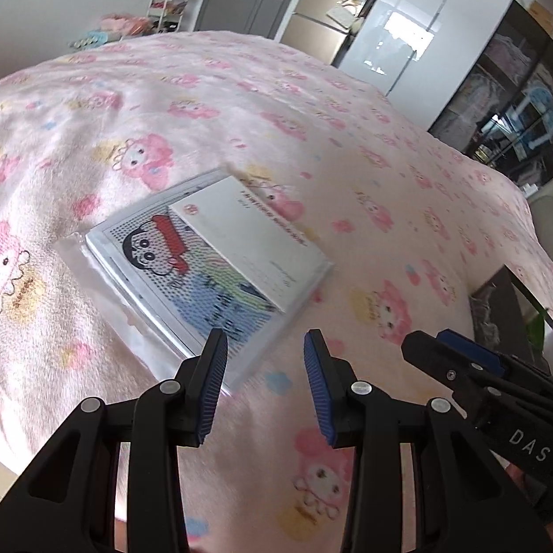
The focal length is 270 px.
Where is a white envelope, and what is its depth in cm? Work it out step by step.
Location: (252, 236)
Opposite edges: (202, 189), (312, 293)
Apparent size = sqrt((312 - 202)^2 + (293 - 189)^2) = 151 px
Actual size: about 14.7 cm
Depth = focal length * actual size / apparent size = 270 * 14.7 / 151 = 26.3 cm
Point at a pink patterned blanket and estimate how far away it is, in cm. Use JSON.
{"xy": [45, 165], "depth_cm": 20.2}
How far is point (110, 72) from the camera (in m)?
0.398
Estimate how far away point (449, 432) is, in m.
0.050
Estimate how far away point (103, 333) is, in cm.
15.8
